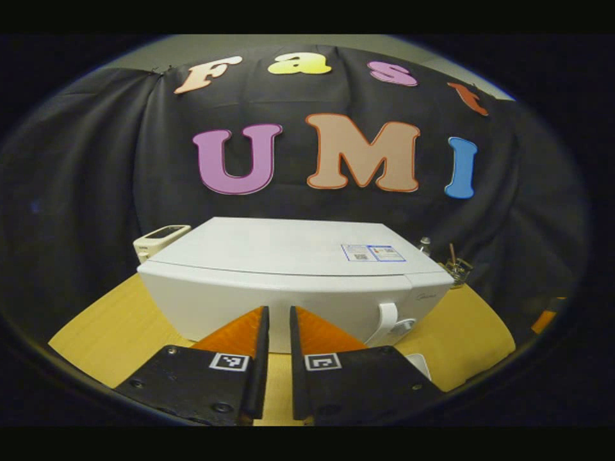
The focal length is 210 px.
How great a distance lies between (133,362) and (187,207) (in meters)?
0.623

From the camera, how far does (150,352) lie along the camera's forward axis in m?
0.241

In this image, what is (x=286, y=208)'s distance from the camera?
657 millimetres

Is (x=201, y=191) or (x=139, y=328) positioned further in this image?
(x=201, y=191)

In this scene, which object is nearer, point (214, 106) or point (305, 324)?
point (305, 324)

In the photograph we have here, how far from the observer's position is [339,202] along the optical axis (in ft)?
2.102

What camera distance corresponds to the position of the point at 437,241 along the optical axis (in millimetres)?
617

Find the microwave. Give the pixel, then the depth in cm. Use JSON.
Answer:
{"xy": [286, 282], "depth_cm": 19.6}

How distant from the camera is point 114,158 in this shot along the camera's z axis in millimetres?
471

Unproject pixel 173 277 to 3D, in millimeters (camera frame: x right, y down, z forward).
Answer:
(-143, 58, 180)

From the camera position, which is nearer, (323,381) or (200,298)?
(323,381)

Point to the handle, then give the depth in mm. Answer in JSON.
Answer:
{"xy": [385, 320], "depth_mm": 200}

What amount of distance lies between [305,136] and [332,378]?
0.647 meters

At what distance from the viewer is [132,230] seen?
628 millimetres

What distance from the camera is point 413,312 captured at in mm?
231

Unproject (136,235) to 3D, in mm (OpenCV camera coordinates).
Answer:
(-730, 23, 651)

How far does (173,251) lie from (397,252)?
0.320m

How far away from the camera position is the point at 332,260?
0.818 ft

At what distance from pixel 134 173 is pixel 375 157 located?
3.003 ft
